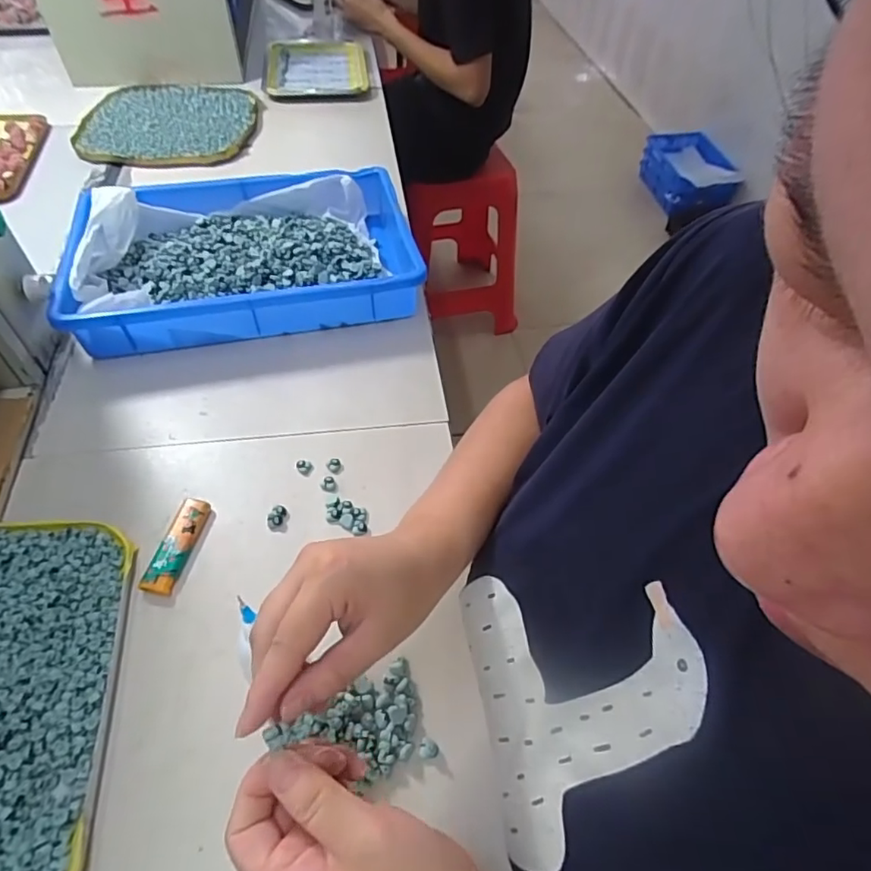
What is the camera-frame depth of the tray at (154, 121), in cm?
88.6
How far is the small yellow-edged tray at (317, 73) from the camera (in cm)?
104.2
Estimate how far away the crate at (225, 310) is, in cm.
63.0
